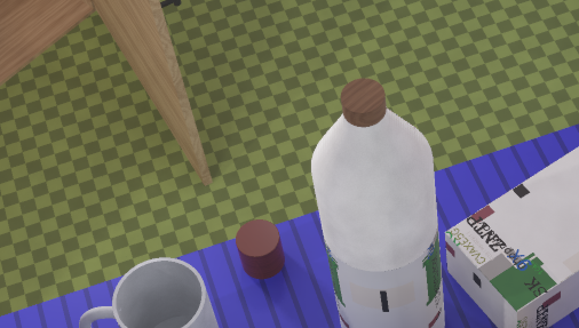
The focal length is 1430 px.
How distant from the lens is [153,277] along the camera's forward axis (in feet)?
3.887

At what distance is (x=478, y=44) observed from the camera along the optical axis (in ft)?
7.753

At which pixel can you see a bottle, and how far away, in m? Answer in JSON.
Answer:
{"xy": [380, 230], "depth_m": 1.020}

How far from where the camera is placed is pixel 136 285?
3.871 ft

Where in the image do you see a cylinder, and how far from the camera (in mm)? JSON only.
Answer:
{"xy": [260, 249], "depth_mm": 1230}

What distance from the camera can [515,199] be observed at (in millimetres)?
1197

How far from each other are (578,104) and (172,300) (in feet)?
3.955

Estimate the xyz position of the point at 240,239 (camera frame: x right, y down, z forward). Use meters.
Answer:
(-0.042, 0.065, 1.238)

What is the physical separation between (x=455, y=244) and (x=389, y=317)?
0.100m

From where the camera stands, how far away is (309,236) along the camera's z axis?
1277 millimetres

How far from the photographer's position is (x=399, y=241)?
3.403ft

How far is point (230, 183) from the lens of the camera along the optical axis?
2260 millimetres

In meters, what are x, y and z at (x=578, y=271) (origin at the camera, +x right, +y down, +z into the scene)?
(0.233, 0.087, 1.151)

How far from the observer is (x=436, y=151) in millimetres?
2247
